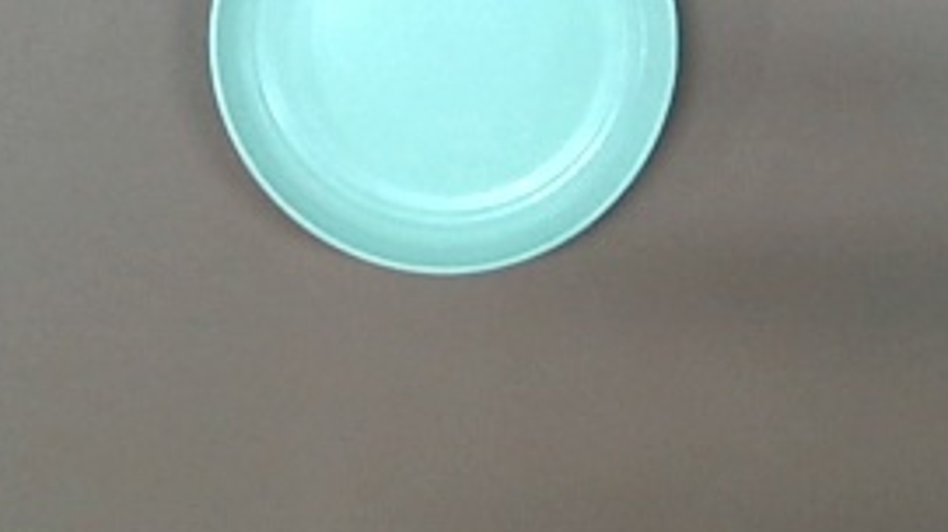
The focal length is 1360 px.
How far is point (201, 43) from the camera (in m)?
0.60
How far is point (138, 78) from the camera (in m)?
0.61
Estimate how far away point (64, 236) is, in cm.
61.9
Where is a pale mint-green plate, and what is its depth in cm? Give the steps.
Position in the image: (442, 5)
Edges: (211, 40), (676, 40)
Size in the image = 676 - 211 = 465 px
Physical size ≈ 20.0 cm
Depth = focal length × physical size / size in the image = 1360 × 20.0 / 465 = 58.5 cm
